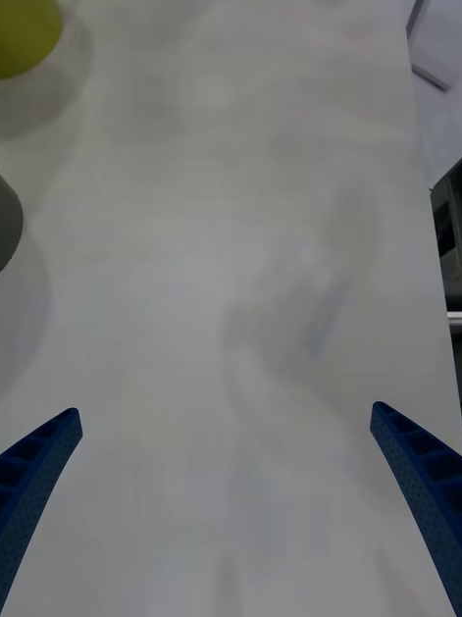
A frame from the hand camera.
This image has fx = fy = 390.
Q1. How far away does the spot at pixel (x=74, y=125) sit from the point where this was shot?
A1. around 17.5 in

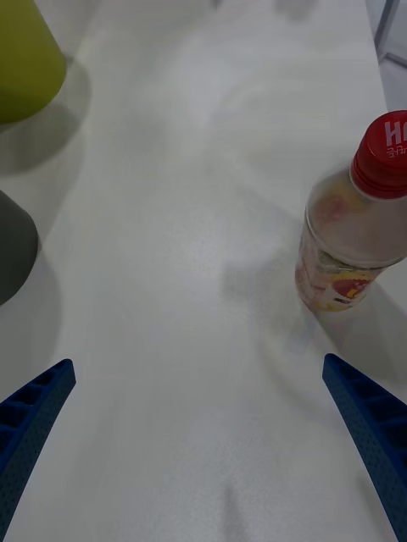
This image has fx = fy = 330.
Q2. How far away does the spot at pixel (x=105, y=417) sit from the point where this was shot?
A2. around 13.3 in

